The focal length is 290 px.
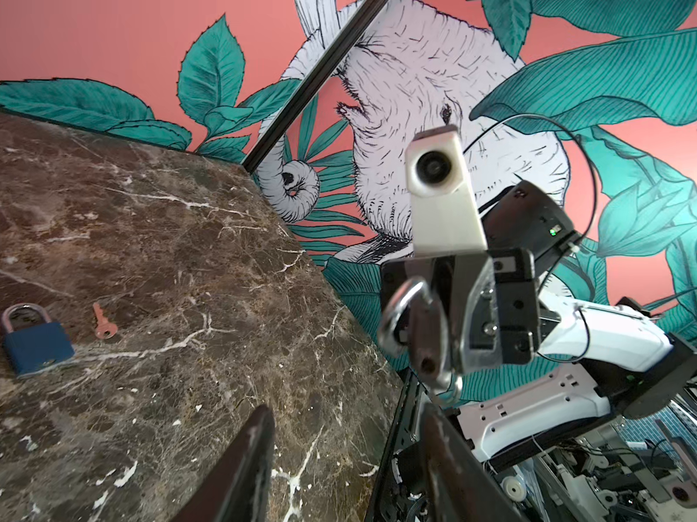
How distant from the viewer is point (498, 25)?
0.640 metres

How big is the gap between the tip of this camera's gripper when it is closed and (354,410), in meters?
0.501

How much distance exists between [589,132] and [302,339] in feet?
2.329

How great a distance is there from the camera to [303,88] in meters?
0.797

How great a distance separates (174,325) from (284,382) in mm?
182

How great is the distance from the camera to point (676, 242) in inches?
23.33

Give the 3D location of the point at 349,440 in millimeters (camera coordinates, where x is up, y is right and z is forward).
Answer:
(-278, 1, 494)

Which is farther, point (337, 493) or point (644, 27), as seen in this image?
point (644, 27)

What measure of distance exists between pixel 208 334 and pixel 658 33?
36.99 inches

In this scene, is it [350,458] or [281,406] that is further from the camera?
[350,458]

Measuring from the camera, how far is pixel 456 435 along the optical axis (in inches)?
3.17

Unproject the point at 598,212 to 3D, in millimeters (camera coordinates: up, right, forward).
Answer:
(98, 534, 627)

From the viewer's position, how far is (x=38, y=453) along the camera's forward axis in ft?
0.775

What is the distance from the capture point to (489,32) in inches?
25.49

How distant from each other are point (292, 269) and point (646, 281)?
29.91 inches

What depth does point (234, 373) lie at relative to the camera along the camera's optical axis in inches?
16.20

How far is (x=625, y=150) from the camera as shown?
593 mm

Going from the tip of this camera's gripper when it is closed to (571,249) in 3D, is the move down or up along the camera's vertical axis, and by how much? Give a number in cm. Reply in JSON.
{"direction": "up", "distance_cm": 5.7}

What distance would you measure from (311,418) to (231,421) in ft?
0.452

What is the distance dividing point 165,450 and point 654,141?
92.4cm

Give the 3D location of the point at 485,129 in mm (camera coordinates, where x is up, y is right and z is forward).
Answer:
(282, 313, 664)

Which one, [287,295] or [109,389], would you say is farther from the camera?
[287,295]

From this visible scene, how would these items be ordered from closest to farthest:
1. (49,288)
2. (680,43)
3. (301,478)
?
(49,288) < (301,478) < (680,43)

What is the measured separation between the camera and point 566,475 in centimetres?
114.8

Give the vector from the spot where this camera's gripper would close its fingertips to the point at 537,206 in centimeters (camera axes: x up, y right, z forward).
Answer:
(9.0, 15.8, 14.7)

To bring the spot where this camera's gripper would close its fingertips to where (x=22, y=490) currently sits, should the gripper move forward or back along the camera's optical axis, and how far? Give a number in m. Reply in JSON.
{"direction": "forward", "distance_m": 0.124}

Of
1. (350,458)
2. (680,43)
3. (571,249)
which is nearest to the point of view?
(571,249)
